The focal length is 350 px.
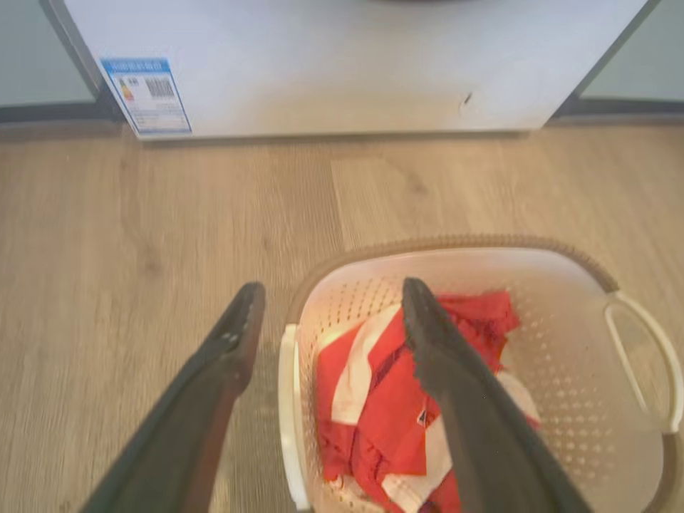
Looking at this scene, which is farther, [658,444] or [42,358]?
[42,358]

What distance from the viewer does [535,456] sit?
57mm

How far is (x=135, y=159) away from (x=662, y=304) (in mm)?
776

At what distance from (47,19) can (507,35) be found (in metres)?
0.47

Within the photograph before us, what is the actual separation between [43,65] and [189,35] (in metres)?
0.17

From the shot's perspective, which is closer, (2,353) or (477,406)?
(477,406)

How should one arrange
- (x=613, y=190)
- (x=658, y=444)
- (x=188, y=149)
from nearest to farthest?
(x=658, y=444)
(x=188, y=149)
(x=613, y=190)

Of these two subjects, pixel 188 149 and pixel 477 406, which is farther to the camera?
pixel 188 149

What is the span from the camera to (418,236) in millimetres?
482

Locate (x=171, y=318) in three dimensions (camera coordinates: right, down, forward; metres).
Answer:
(-0.194, 0.071, 0.399)

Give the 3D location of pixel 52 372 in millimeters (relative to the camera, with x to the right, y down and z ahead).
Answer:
(-305, 122, 362)

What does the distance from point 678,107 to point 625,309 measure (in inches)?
21.80

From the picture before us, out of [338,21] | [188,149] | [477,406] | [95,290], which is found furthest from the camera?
[188,149]

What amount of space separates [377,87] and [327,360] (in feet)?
1.08

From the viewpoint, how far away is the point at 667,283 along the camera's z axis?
50.5 centimetres

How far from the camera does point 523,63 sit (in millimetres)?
425

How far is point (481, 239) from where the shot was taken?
1.004 feet

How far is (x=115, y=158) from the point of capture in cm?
47.7

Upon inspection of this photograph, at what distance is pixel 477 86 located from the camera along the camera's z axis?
0.45 metres

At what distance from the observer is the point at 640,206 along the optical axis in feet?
1.84

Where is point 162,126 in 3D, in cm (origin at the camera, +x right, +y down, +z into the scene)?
(-23.0, -16.6, 43.9)

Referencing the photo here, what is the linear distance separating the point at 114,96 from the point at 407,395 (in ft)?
1.49

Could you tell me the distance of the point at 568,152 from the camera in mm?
589
